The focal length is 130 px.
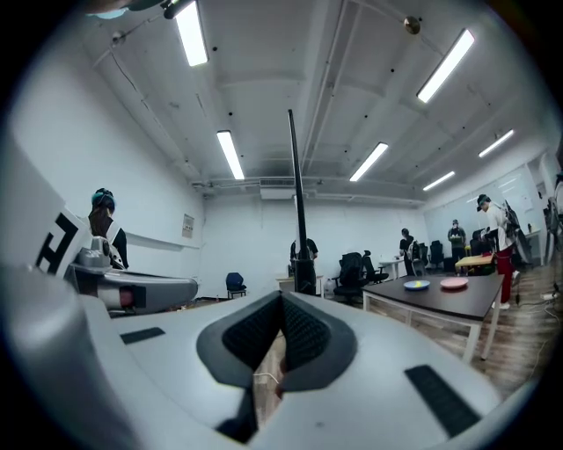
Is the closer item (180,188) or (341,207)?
(180,188)

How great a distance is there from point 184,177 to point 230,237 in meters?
1.974

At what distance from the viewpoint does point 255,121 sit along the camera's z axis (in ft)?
6.499

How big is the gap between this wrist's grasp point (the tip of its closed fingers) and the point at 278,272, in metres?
3.541

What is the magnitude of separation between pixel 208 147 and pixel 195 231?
7.084ft

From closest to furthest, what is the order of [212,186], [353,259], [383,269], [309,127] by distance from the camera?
[309,127] → [353,259] → [212,186] → [383,269]

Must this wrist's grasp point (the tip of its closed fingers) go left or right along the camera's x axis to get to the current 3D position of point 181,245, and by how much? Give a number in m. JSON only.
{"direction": "left", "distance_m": 2.374}

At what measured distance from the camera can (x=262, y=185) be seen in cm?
311.1

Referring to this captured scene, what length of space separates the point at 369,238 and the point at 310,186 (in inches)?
92.73

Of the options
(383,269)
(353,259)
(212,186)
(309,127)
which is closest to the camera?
(309,127)

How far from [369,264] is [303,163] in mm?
3177

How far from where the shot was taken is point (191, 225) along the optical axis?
3030 millimetres

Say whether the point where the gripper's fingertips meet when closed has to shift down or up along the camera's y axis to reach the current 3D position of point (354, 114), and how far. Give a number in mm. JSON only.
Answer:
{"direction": "up", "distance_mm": 2148}

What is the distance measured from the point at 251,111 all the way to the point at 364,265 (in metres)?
4.343

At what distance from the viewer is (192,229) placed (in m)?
3.058

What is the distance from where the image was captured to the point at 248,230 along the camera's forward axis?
144.32 inches

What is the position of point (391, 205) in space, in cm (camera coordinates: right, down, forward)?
(385.8, -75.4, 396.2)

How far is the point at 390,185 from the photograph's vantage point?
154.68 inches

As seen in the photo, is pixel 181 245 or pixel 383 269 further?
pixel 383 269

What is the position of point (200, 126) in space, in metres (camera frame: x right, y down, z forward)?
(-1.459, -1.769, 1.791)

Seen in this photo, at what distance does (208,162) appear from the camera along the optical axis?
8.811 ft

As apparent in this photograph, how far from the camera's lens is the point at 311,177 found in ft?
9.492

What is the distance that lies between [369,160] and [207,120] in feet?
9.634

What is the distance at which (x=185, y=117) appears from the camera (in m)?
1.548

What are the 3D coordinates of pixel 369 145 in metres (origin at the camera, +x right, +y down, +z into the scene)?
(2.093, -1.951, 2.580)

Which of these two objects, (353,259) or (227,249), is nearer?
(353,259)

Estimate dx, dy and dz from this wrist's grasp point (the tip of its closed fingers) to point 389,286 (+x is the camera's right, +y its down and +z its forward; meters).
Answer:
(1.202, 0.621, 1.081)
